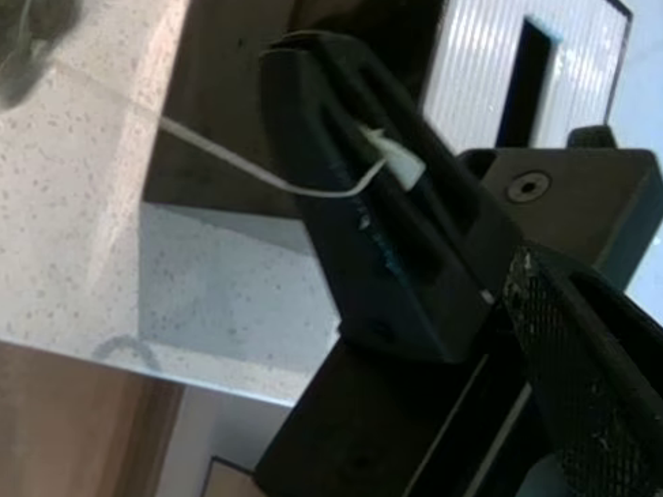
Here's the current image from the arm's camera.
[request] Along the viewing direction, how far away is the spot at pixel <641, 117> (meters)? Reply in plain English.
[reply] The camera depth at the spot at pixel <641, 117> is 0.81 m.
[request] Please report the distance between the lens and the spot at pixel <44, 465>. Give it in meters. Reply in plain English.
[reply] In camera coordinates, the spot at pixel <44, 465> has a depth of 1.38 m.
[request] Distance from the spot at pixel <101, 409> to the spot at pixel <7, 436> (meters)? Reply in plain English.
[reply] Measured in 3D, the distance from the spot at pixel <7, 436> to the spot at pixel <101, 409> is 0.18 m.
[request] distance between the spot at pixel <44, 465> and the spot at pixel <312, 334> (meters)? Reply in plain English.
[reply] Taking depth into account, the spot at pixel <44, 465> and the spot at pixel <312, 334> are 1.00 m apart.
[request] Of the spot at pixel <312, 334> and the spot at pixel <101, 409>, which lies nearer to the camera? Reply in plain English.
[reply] Weighing the spot at pixel <312, 334> against the spot at pixel <101, 409> for camera distance, the nearer is the spot at pixel <312, 334>.
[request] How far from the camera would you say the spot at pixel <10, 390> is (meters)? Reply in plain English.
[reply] Measured from the camera, the spot at pixel <10, 390> is 1.31 m away.
